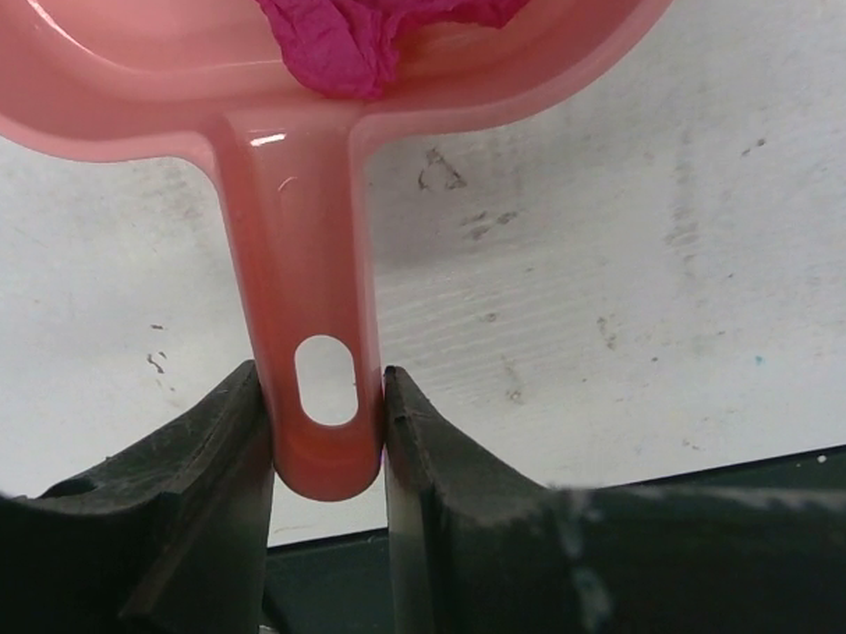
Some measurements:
Operator: Not the pixel distance, the real one: how far is the handle at column 291, row 191 from the pink dustpan at column 110, row 62?
A. 2.4 inches B. 11.6 inches C. 25.5 inches D. 5.3 inches
Robot: A
Operator: What would you say the width of the handle at column 291, row 191 is (inches)?
Robot: 1.0 inches
Operator: Please tell me how long the handle at column 291, row 191 is.
A. 3.0 inches B. 1.3 inches C. 4.7 inches D. 2.0 inches
Robot: A
Operator: camera to the pink dustpan at column 110, row 62 distance pls
A. 7.7 inches B. 16.3 inches C. 5.2 inches D. 11.2 inches
Robot: C
Operator: Tell me the distance from the viewpoint to the handle at column 291, row 191.
A. 4.2 inches B. 2.7 inches
Robot: A
